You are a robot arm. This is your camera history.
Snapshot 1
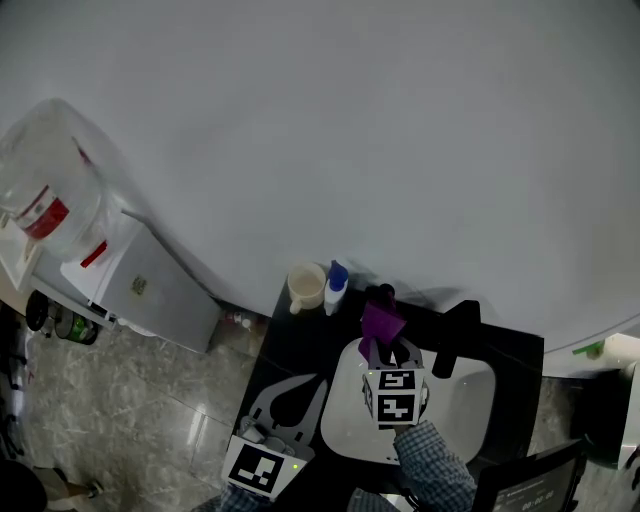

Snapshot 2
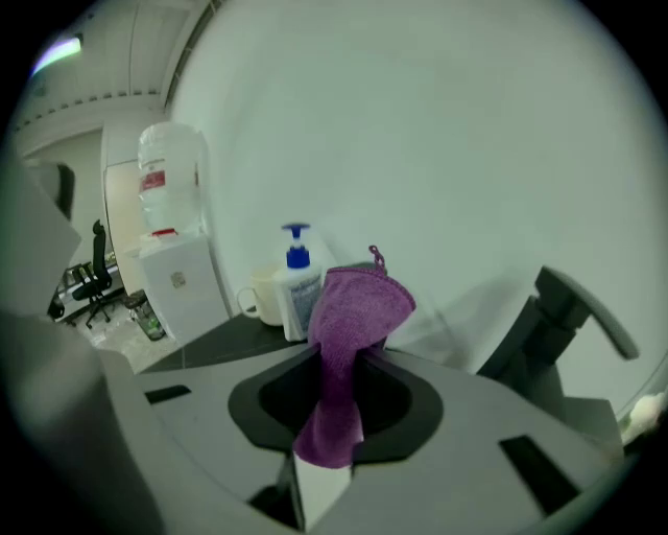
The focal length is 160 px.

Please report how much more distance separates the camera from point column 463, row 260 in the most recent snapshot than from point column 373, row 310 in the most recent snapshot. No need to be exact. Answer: approx. 6 cm
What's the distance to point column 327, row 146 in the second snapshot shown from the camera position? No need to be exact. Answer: approx. 20 cm
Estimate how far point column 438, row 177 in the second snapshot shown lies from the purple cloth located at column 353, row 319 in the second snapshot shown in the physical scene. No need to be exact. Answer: approx. 17 cm
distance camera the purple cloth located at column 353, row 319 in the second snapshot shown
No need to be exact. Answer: approx. 9 cm
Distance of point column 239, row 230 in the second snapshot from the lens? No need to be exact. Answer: approx. 40 cm
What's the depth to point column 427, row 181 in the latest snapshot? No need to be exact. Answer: approx. 15 cm
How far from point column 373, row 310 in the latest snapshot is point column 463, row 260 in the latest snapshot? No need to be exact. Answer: approx. 15 cm
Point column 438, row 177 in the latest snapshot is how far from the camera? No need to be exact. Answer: approx. 14 cm
